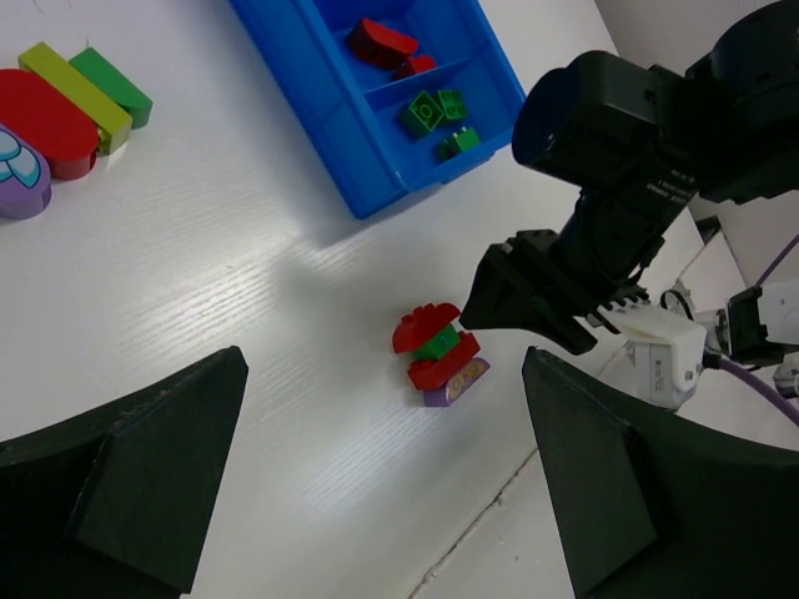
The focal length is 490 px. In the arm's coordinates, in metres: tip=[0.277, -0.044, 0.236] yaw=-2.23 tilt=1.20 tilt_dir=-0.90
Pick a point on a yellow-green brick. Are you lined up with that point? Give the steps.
Yellow-green brick: at (43, 61)
Going straight down, the gripper lands at: (220, 402)
Gap right in the picture ≈ -0.130 m
Gap up in the picture ≈ 0.198 m
Picture right, in the arm's axes = (cos(yaw), sin(yaw)) = (cos(-2.23), sin(-2.23)) = (-0.612, -0.790)
Picture up, in the arm's axes = (-sin(yaw), cos(yaw)) = (0.790, -0.612)
Move = gap right × picture right + gap up × picture up = -0.130 × (-0.612, -0.790) + 0.198 × (0.790, -0.612) = (0.236, -0.018) m
Target = tip + move = (0.277, -0.044) + (0.236, -0.018) = (0.513, -0.062) m
Length of the move = √(0.236² + (-0.018)²) = 0.237 m
Lined up (within 0.02 m)? 0.237 ≥ 0.02, so no
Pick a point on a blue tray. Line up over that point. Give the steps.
Blue tray: at (347, 102)
Going straight down, the gripper lands at: (220, 402)
Gap right in the picture ≈ 0.057 m
Gap up in the picture ≈ 0.217 m
Picture right, in the arm's axes = (cos(yaw), sin(yaw)) = (cos(-2.23), sin(-2.23)) = (-0.612, -0.790)
Picture up, in the arm's axes = (-sin(yaw), cos(yaw)) = (0.790, -0.612)
Move = gap right × picture right + gap up × picture up = 0.057 × (-0.612, -0.790) + 0.217 × (0.790, -0.612) = (0.137, -0.178) m
Target = tip + move = (0.277, -0.044) + (0.137, -0.178) = (0.414, -0.222) m
Length of the move = √(0.137² + (-0.178)²) = 0.225 m
Lined up to begin with (within 0.02 m)? 0.225 ≥ 0.02, so no
